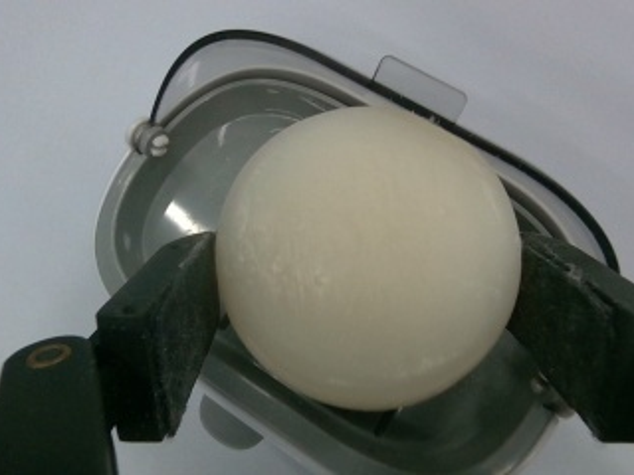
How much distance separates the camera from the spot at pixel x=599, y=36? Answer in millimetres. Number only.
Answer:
150
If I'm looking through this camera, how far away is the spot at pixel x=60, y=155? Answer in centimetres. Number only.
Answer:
18.0
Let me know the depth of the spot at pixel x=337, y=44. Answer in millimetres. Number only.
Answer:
166
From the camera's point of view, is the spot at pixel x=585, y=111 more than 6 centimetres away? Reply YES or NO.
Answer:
YES.
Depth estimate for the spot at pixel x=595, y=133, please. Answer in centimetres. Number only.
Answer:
14.6
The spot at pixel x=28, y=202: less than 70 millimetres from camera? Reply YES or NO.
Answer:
NO.
